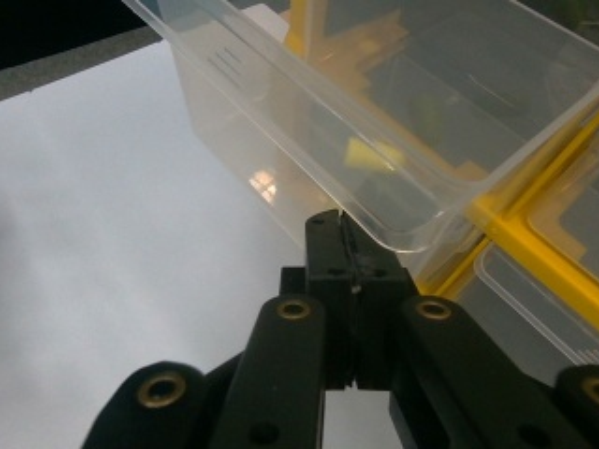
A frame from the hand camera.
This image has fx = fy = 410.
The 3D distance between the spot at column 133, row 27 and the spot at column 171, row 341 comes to 120.7 centimetres.
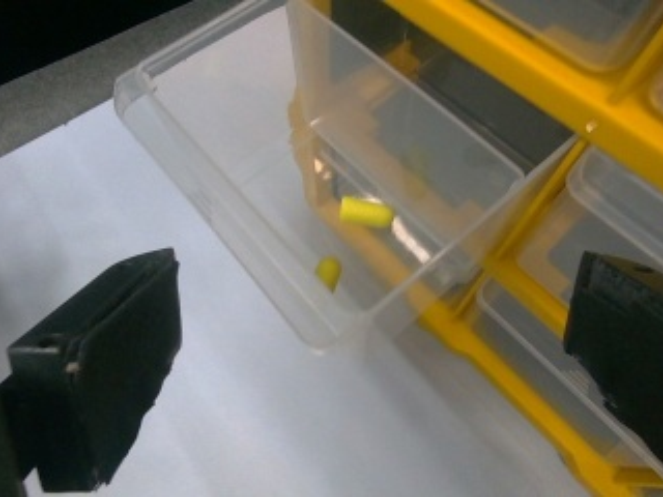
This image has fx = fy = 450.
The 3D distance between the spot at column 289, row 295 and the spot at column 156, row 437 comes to 22.1 centimetres.
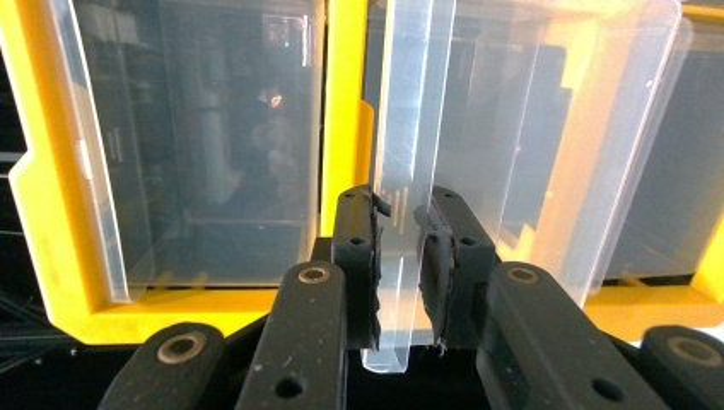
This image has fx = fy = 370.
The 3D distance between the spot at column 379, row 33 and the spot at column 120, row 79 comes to 8.8 centimetres.
